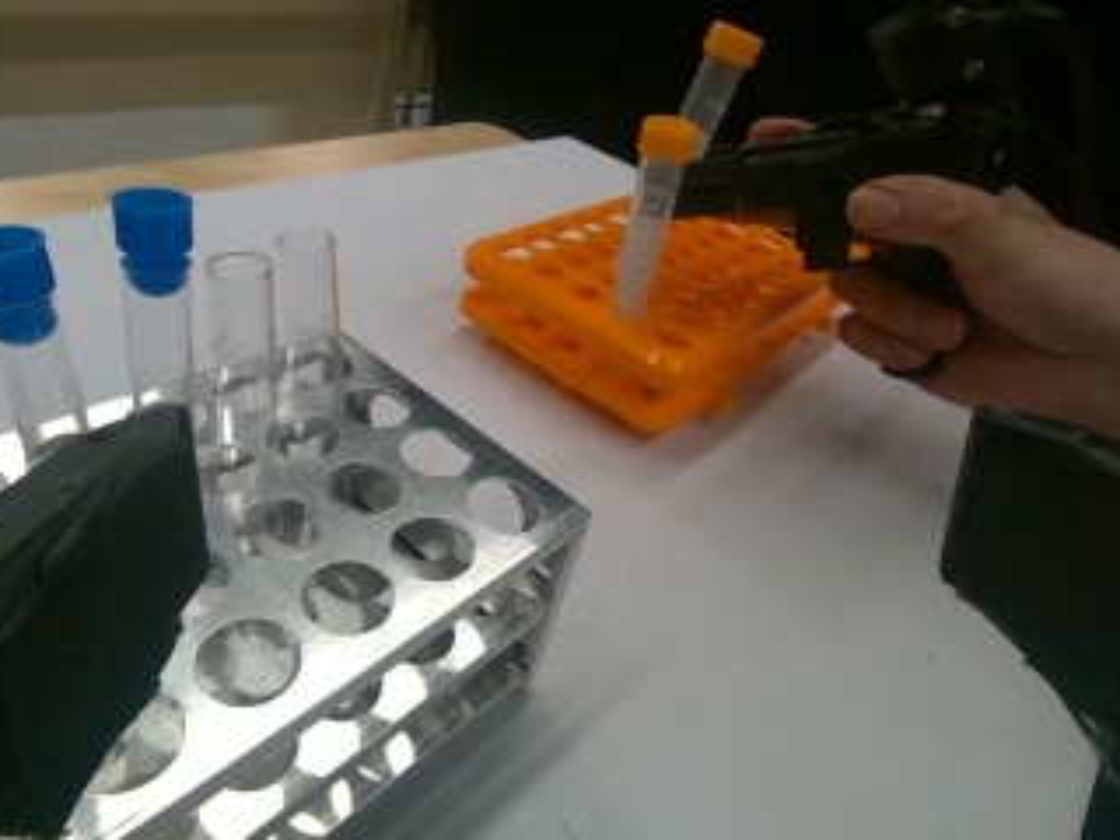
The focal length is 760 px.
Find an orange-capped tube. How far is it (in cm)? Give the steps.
Location: (670, 134)
Edges: (633, 320), (673, 118)
Size in the image = sqrt((673 - 633)**2 + (320 - 118)**2) = 206 px
Actual size ~ 8.1 cm
Depth = focal length * actual size / size in the image = 760 * 8.1 / 206 = 29.9 cm
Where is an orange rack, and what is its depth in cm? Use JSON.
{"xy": [659, 365], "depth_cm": 30.6}
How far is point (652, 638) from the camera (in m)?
0.26
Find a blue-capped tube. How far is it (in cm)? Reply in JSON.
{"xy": [152, 211], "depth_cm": 15.3}
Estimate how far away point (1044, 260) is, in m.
0.26
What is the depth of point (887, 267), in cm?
30.7
